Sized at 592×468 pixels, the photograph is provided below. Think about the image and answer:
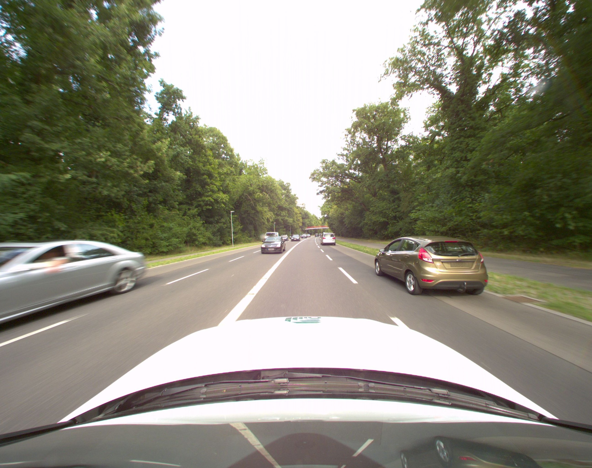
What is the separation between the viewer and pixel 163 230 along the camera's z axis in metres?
20.2

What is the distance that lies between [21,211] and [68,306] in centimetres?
1059

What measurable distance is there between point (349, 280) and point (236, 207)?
38111 millimetres

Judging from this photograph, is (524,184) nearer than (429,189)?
Yes

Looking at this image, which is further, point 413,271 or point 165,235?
point 165,235

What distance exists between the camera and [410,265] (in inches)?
220

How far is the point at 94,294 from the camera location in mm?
5210

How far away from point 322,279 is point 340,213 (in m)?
48.2

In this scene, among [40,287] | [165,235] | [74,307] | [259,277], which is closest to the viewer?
[40,287]

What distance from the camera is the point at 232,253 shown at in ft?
61.0

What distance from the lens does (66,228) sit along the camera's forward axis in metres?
12.0

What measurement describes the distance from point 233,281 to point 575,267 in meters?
12.0

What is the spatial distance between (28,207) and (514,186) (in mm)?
23999

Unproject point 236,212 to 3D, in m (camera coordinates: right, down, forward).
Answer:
(-12.31, -3.92, 42.95)

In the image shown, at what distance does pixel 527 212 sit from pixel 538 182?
4.76 ft

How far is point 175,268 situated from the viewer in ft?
34.3

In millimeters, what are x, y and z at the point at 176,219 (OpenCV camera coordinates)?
(-12783, -1396, 22947)

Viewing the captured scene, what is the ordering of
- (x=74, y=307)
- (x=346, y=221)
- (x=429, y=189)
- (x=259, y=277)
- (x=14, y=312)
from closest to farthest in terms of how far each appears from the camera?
(x=14, y=312) → (x=74, y=307) → (x=259, y=277) → (x=429, y=189) → (x=346, y=221)

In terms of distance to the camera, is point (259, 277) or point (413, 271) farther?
point (259, 277)

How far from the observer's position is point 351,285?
6437 millimetres

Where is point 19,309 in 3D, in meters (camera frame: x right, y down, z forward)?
(-4.81, 1.29, 3.79)

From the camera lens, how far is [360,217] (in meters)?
42.2

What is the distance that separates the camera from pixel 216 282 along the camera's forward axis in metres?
7.29
